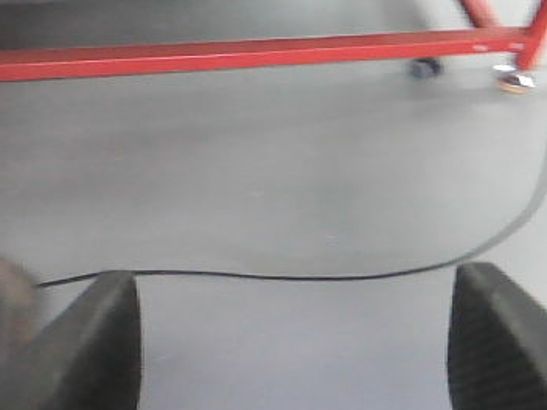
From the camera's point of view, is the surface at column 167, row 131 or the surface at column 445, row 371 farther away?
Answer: the surface at column 167, row 131
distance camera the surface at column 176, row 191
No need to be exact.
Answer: It's roughly 5ft from the lens.
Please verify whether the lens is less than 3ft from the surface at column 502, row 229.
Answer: no
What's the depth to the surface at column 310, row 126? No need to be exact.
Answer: The surface at column 310, row 126 sits about 5ft away.
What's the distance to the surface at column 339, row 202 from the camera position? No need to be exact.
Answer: 5ft.
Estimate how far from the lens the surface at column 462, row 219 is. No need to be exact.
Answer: The surface at column 462, row 219 sits about 5ft away.
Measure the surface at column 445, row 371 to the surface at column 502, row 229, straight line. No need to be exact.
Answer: It's about 1ft.
